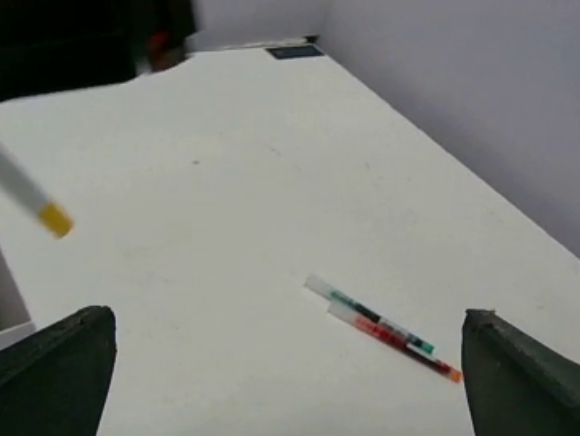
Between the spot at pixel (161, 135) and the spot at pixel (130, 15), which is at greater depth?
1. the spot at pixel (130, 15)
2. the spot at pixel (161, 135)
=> 2
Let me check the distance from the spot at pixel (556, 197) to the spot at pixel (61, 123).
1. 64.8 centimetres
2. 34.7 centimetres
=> 1
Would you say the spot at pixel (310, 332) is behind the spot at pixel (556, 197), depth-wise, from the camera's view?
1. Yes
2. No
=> 2
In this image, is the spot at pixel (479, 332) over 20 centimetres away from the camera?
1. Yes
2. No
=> 2
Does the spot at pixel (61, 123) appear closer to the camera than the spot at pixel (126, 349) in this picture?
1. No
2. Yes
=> 1
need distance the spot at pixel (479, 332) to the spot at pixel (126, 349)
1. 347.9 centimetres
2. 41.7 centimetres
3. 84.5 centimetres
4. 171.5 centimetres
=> 2
